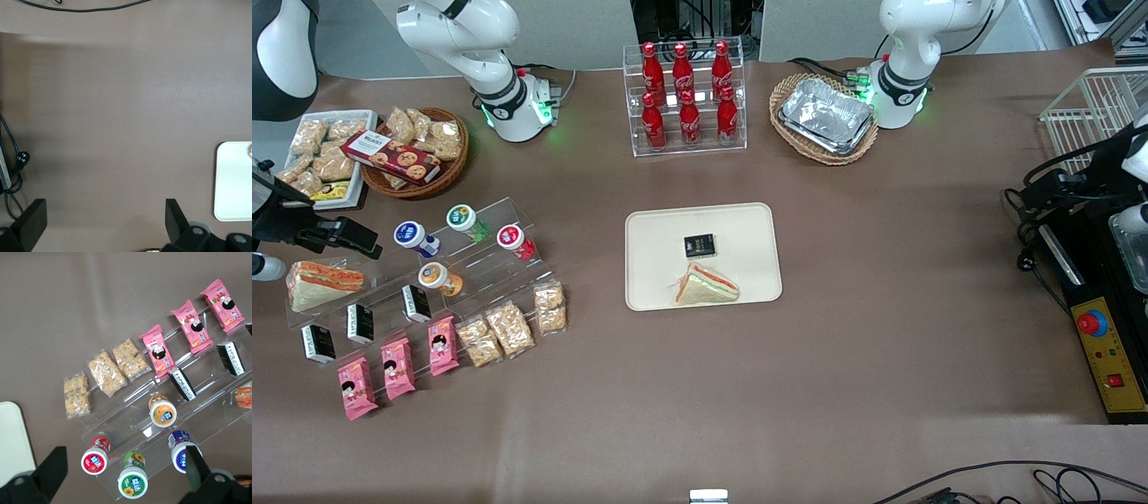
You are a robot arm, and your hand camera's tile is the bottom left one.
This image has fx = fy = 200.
Q: How big is the gap between the gripper tips and the green gum at column 134, row 479, in inches?
A: Straight-line range from the fingertips to the green gum at column 134, row 479: 9.9 inches.
